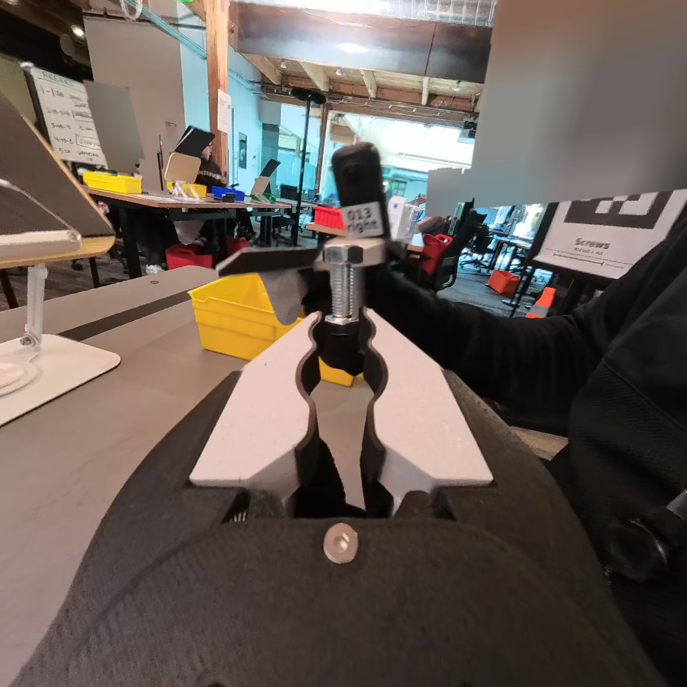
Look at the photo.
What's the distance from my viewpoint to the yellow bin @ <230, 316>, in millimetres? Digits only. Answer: 446
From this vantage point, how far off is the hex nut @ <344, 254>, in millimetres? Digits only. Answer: 123
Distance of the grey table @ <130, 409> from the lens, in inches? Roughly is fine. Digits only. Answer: 14
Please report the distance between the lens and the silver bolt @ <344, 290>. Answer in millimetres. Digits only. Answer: 129
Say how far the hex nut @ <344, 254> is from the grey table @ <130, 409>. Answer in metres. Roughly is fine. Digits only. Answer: 0.37
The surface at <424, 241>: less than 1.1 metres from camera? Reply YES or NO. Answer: NO
